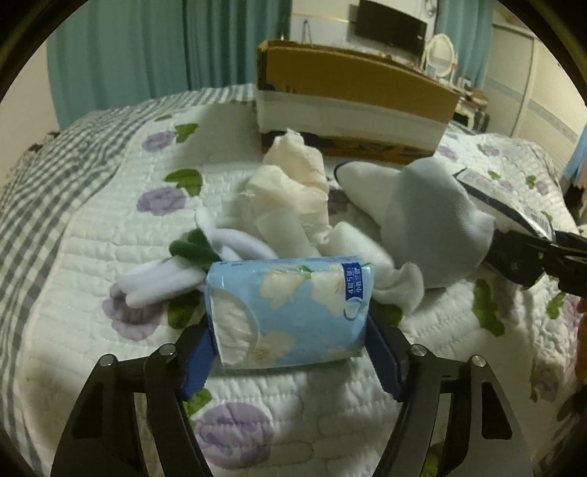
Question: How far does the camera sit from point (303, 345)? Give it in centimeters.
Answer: 9

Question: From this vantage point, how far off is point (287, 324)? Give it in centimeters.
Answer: 9

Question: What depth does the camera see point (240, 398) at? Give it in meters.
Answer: 0.09

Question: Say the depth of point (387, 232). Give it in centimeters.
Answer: 13

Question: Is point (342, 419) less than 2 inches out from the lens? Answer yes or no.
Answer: No.

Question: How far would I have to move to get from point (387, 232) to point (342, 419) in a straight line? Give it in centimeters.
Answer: 11

